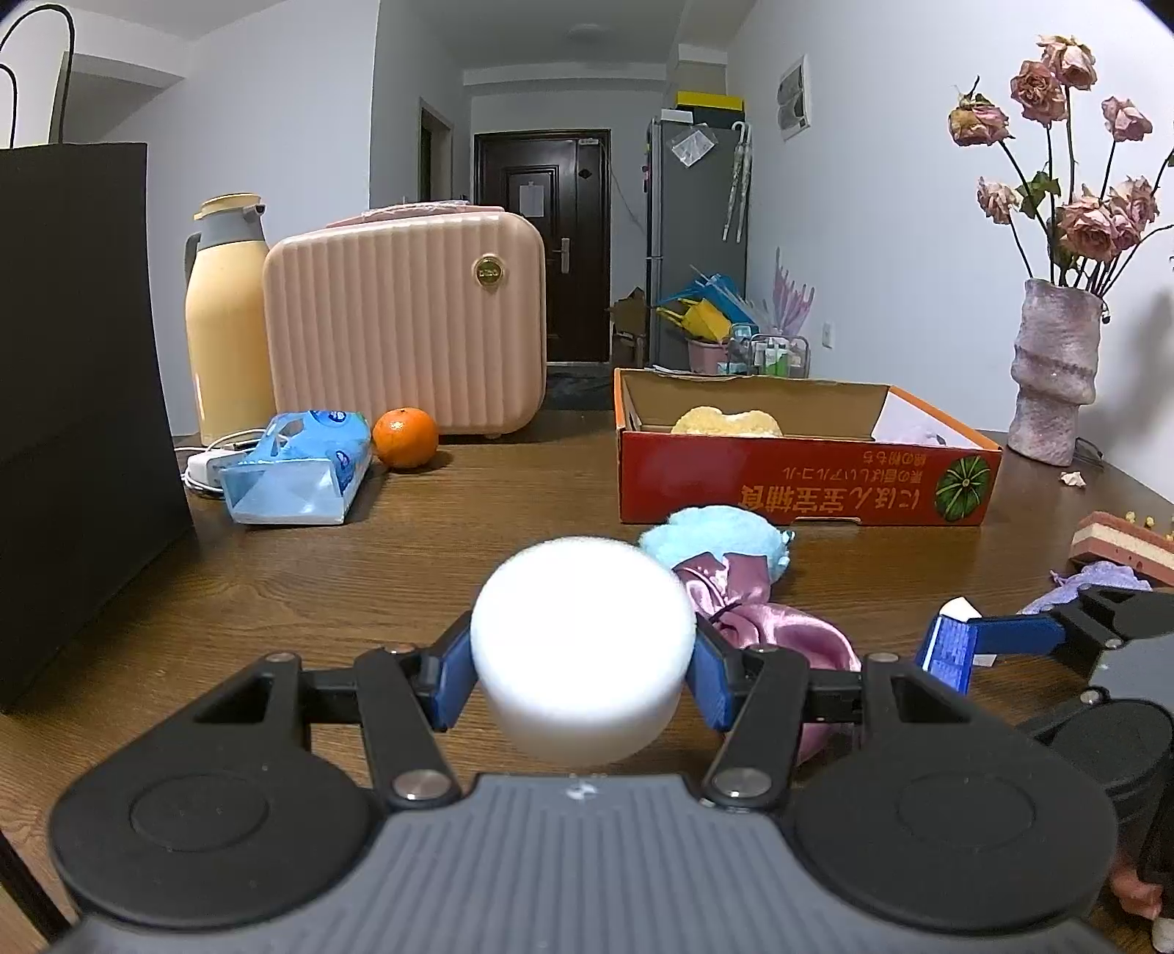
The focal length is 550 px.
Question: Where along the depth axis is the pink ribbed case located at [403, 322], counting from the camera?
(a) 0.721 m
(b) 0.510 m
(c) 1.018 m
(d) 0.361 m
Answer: (b) 0.510 m

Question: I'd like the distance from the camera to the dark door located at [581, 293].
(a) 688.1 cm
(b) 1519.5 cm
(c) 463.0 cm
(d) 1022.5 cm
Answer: (c) 463.0 cm

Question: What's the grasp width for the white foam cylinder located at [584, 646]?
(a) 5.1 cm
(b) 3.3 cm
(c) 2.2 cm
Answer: (a) 5.1 cm

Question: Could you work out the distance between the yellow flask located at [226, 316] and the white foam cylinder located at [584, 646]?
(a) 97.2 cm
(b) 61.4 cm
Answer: (b) 61.4 cm

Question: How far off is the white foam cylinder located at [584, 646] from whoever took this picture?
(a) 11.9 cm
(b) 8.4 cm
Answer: (a) 11.9 cm

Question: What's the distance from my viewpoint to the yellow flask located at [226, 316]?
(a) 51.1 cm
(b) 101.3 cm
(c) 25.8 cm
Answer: (a) 51.1 cm

